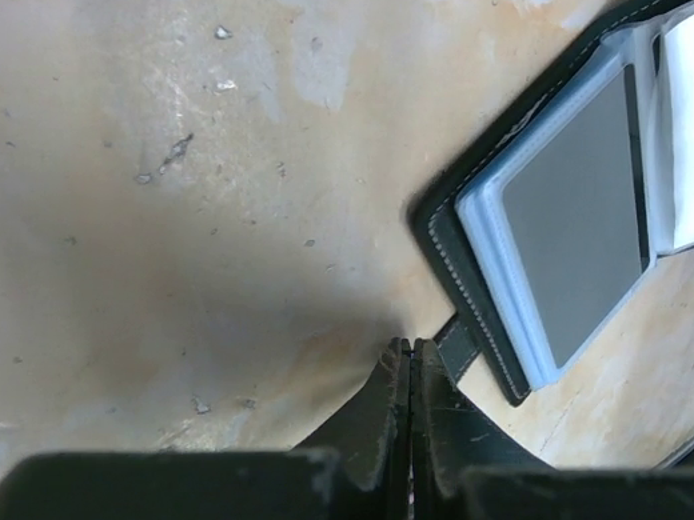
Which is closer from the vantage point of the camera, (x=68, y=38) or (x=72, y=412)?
(x=68, y=38)

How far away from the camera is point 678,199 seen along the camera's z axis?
0.182m

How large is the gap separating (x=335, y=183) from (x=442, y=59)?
0.035m

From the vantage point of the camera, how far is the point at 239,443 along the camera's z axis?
0.131 m

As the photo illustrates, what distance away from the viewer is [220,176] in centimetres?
10.4

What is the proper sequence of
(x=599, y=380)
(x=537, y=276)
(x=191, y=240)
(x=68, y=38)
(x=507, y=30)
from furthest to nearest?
(x=599, y=380) → (x=537, y=276) → (x=507, y=30) → (x=191, y=240) → (x=68, y=38)

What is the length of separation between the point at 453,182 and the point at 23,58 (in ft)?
0.284

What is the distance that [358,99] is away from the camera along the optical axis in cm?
11.4

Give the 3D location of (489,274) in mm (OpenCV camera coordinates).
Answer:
(37, 4, 146)

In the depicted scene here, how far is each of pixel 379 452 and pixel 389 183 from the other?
0.065 m

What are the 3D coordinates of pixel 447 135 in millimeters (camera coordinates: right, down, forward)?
(23, -28, 131)

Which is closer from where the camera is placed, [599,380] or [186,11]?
[186,11]

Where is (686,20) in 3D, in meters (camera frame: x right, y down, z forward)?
(0.091, -0.064, 0.146)

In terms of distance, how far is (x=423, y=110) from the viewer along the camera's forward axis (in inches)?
4.89

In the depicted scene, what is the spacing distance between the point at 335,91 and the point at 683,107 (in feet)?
0.377

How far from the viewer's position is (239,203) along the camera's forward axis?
0.108 meters

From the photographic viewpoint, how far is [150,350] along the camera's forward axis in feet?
0.359

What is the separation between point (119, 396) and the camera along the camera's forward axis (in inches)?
4.31

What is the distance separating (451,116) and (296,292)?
0.052 meters

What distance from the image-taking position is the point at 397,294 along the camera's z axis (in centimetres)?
14.3

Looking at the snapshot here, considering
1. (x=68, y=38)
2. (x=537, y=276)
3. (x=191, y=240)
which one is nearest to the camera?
(x=68, y=38)

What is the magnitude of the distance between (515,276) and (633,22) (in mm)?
77
